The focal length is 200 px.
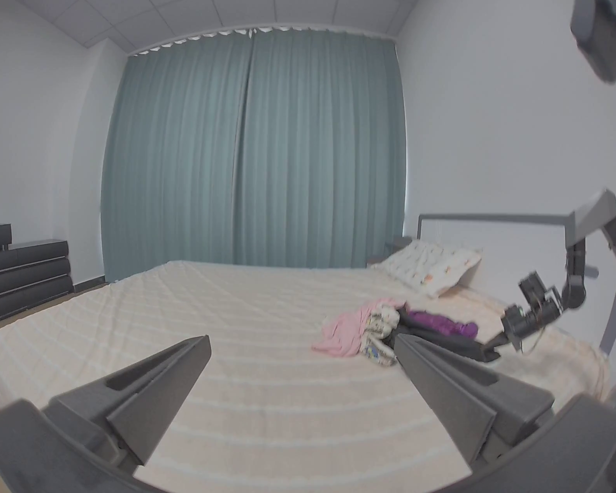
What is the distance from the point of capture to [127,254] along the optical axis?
1.766m

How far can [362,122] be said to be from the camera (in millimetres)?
1728

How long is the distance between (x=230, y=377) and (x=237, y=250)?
1512mm

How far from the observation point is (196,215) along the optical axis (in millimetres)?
1762

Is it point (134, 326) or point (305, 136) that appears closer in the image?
point (134, 326)

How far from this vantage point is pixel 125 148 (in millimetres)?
1577

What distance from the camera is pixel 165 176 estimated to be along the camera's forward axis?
168.2 centimetres

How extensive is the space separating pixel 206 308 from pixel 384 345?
66.8 cm

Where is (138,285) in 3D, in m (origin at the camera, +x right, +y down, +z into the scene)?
(-0.886, 0.213, 0.854)

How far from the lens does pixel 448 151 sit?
1.189 metres

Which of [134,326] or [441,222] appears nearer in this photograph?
[134,326]

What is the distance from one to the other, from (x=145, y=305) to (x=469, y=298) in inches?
61.17

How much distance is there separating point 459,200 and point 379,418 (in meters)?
1.333

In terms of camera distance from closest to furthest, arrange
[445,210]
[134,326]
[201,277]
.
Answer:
[134,326] < [201,277] < [445,210]

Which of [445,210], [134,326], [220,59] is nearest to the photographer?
[134,326]

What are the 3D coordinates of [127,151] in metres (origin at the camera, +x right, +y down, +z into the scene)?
(-1.975, -1.027, 1.587)

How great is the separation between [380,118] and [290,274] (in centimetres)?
172.2

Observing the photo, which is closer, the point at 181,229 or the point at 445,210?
the point at 445,210

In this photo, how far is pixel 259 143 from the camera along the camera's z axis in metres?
1.699

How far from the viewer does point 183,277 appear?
1.093 m

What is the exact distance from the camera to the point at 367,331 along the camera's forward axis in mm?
579

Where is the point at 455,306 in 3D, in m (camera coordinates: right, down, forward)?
(0.709, 0.291, 0.824)

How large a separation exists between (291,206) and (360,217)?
65.2 cm
